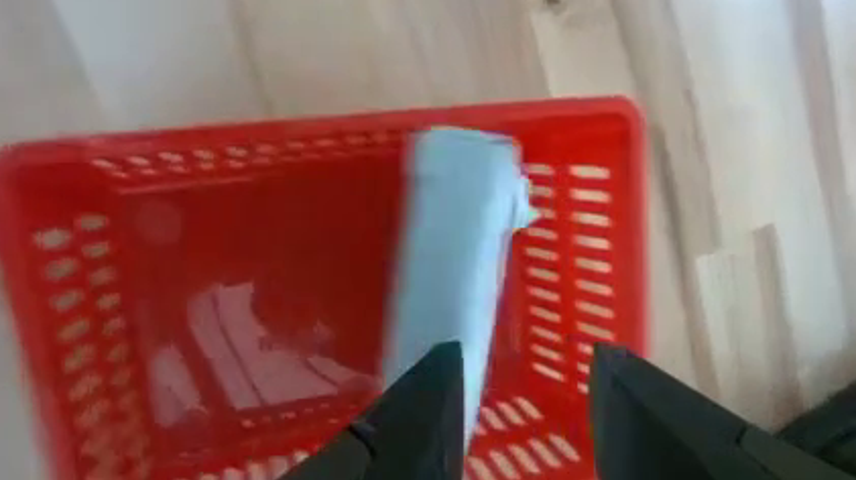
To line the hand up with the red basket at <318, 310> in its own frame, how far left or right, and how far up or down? Left 59 mm, down 28 mm
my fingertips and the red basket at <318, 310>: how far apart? Around 108 mm
